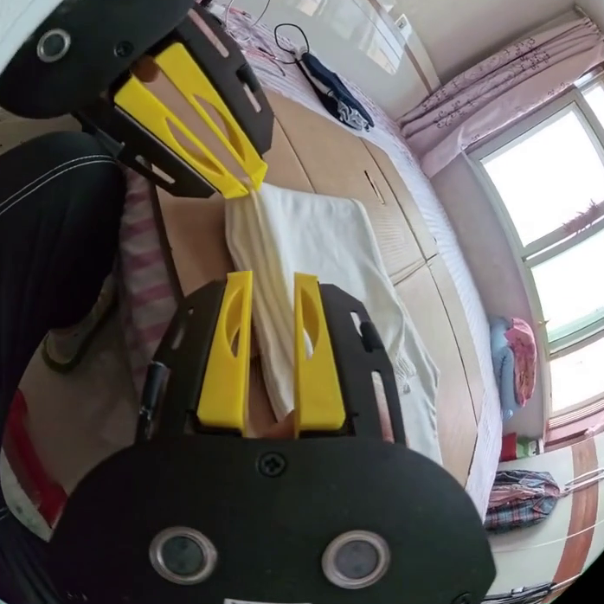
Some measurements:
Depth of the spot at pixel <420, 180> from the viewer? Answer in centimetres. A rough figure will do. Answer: 195 centimetres
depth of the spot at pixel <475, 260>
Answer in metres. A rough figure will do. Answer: 2.48 metres
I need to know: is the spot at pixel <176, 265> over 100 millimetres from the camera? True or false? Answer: true
